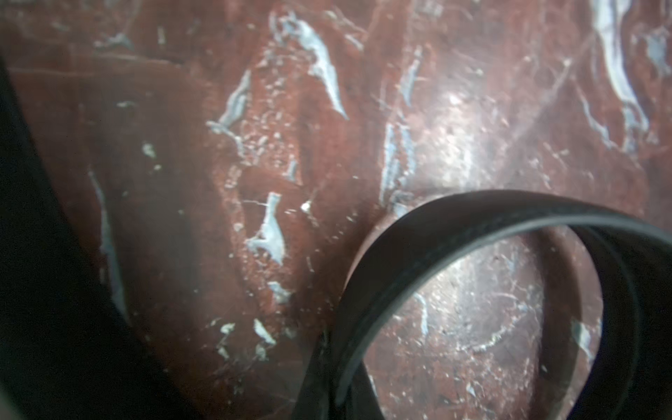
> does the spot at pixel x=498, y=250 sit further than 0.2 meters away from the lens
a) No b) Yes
a)
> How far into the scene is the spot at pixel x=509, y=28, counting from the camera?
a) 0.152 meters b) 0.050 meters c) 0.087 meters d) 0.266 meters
c)
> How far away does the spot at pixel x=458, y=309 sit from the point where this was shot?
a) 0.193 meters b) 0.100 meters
b)
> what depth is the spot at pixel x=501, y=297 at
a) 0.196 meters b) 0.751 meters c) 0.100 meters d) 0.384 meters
c)
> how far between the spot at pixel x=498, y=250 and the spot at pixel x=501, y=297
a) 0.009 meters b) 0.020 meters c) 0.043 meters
b)
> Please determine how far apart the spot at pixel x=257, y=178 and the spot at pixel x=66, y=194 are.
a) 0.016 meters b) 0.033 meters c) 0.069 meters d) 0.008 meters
c)
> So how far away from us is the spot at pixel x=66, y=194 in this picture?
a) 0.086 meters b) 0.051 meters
a)
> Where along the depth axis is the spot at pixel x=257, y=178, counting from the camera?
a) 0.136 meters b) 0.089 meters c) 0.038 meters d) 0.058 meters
b)
